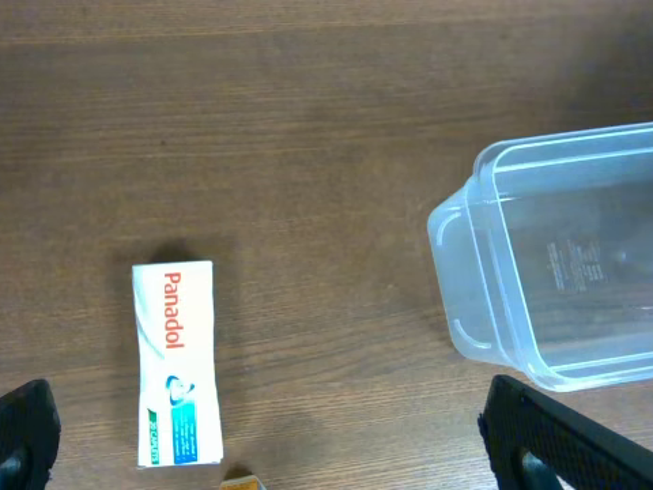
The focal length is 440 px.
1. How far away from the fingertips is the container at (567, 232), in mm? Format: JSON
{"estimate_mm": 334}
